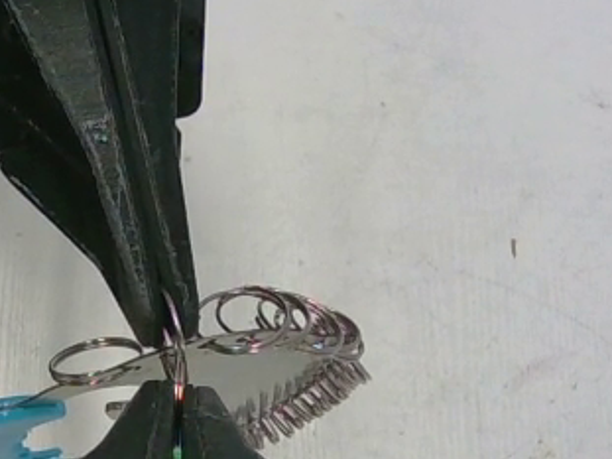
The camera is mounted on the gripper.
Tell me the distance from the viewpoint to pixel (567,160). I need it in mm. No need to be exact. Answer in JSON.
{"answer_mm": 532}

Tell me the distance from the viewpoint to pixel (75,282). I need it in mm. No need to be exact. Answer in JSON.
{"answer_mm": 448}

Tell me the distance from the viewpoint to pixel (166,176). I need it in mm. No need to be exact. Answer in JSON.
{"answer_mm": 162}

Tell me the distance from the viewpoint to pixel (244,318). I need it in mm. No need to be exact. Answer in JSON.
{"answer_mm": 456}

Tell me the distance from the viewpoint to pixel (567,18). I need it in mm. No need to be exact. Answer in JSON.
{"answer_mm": 577}

